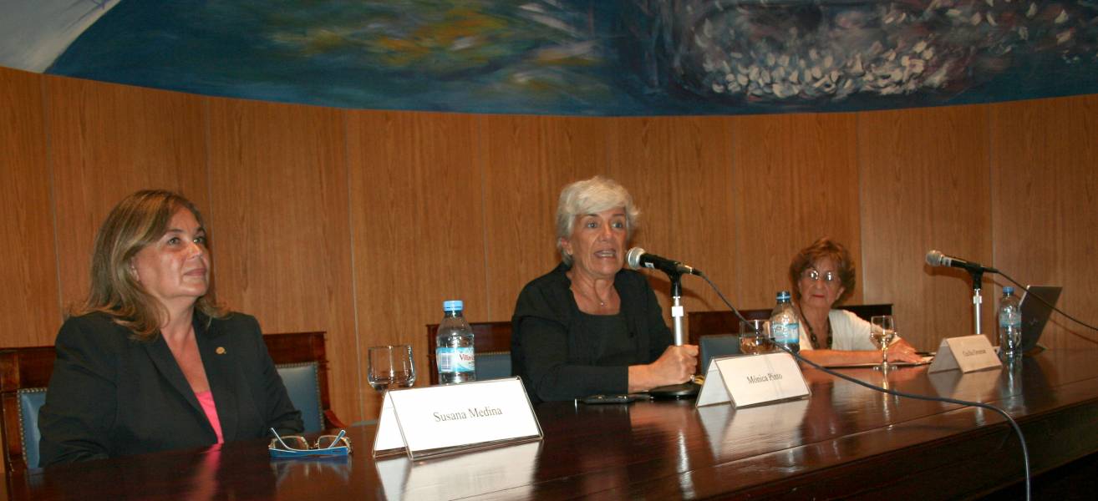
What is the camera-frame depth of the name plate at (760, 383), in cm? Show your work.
Edges: (696, 399), (810, 389)
Real size parallel to the image plane ≈ 25.5 cm
Apparent size = √((810 − 696)² + (399 − 389)²) = 114 px
Focal length ≈ 920 px
Distance from the camera = focal length × real size / apparent size = 920 × 25.5 / 114 = 205.8 cm
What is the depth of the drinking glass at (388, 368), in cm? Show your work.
Edges: (367, 368), (415, 368)
Real size parallel to the image plane ≈ 9.5 cm
Apparent size = 415 − 367 = 48 px
Distance from the camera = focal length × real size / apparent size = 920 × 9.5 / 48 = 182.1 cm
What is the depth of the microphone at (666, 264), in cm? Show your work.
Edges: (625, 261), (699, 271)
Real size parallel to the image plane ≈ 18.5 cm
Apparent size = √((699 − 625)² + (271 − 261)²) = 75 px
Distance from the camera = focal length × real size / apparent size = 920 × 18.5 / 75 = 226.9 cm
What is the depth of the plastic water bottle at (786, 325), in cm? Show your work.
Edges: (785, 290), (784, 348)
Real size parallel to the image plane ≈ 16.6 cm
Apparent size = √((785 − 784)² + (348 − 290)²) = 58 px
Distance from the camera = focal length × real size / apparent size = 920 × 16.6 / 58 = 263.3 cm
